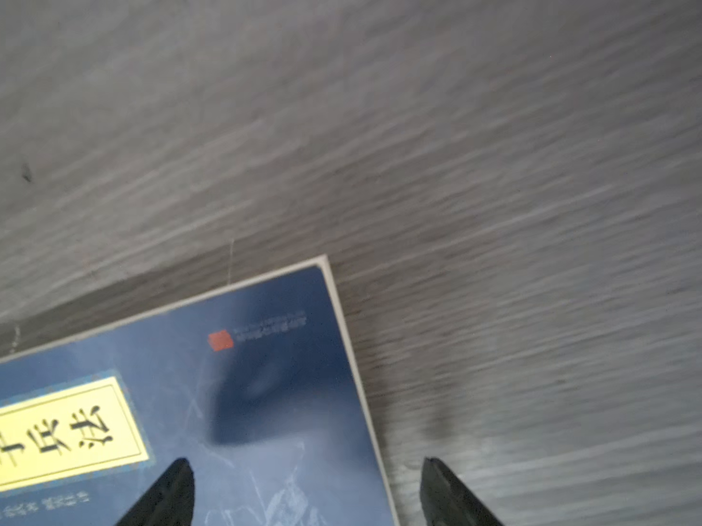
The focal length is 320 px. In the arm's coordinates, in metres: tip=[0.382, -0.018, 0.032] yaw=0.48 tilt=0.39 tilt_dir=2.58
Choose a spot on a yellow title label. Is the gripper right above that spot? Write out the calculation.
Yellow title label: at (64, 434)
Spot straight below the gripper: (309, 457)
Offset right in the image ≈ -0.088 m
Offset up in the image ≈ 0.000 m
Image right, in the arm's axes = (cos(yaw), sin(yaw)) = (cos(0.48), sin(0.48)) = (0.887, 0.462)
Image up, in the arm's axes = (-sin(yaw), cos(yaw)) = (-0.462, 0.887)
Move = offset right · image right + offset up · image up = -0.088 · (0.887, 0.462) + 0.000 · (-0.462, 0.887) = (-0.078, -0.041) m
Target = tip + move = (0.382, -0.018) + (-0.078, -0.041) = (0.304, -0.059) m
Length of the move = √((-0.078)² + (-0.041)²) = 0.088 m
Lined up (within 0.02 m)? 0.088 ≥ 0.02, so no
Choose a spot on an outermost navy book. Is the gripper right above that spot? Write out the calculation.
Outermost navy book: at (32, 444)
Spot straight below the gripper: (309, 457)
Offset right in the image ≈ -0.103 m
Offset up in the image ≈ -0.005 m (measured parallel to the ground, though from here the point appears above the landing spot)
Image right, in the arm's axes = (cos(yaw), sin(yaw)) = (cos(0.48), sin(0.48)) = (0.887, 0.462)
Image up, in the arm's axes = (-sin(yaw), cos(yaw)) = (-0.462, 0.887)
Move = offset right · image right + offset up · image up = -0.103 · (0.887, 0.462) + (-0.005) · (-0.462, 0.887) = (-0.089, -0.052) m
Target = tip + move = (0.382, -0.018) + (-0.089, -0.052) = (0.293, -0.070) m
Length of the move = √((-0.089)² + (-0.052)²) = 0.103 m
Lined up (within 0.02 m)? 0.103 ≥ 0.02, so no
